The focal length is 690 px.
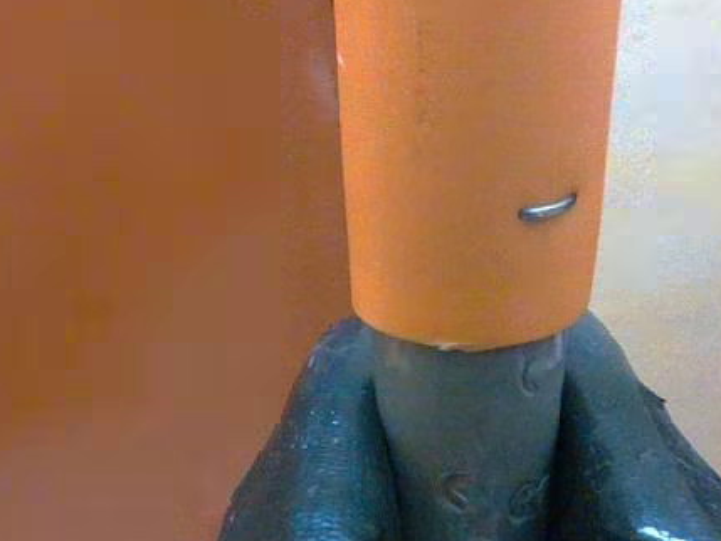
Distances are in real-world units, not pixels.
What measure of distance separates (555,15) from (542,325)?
0.084 ft

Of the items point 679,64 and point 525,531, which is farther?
point 679,64

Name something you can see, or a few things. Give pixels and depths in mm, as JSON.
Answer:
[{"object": "orange cap", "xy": [473, 115], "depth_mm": 55}]

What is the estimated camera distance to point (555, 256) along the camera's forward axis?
2.32 inches

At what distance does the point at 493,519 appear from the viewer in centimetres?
6.9

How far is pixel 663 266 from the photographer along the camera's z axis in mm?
622

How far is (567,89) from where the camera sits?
5.6 centimetres

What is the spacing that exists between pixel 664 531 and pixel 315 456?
0.032 m

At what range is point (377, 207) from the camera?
0.197 feet

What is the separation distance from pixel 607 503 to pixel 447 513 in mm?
17

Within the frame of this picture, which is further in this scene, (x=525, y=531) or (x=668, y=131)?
(x=668, y=131)

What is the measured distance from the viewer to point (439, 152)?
2.20 inches

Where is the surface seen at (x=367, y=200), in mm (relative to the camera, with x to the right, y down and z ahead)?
(1, -6, 61)

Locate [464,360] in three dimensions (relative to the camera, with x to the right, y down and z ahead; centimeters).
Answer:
(0.9, 0.8, 6.1)

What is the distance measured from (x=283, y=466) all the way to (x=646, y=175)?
0.580m

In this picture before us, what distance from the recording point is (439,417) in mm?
64

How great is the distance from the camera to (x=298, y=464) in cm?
6.4
